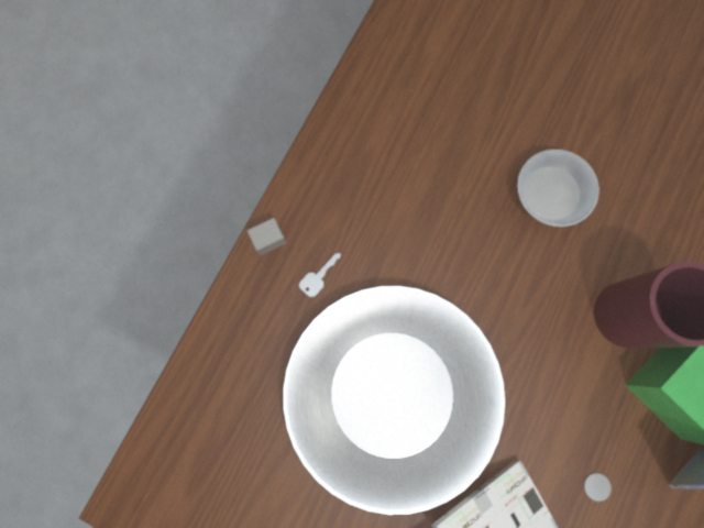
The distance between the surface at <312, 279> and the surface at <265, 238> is 2.3 inches.
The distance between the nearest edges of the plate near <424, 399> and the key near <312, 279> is 1.1 inches.
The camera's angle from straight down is 11 deg.
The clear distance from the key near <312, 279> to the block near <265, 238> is 1.5 inches.
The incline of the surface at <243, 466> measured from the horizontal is 0 deg.
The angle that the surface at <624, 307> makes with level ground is 89 deg.
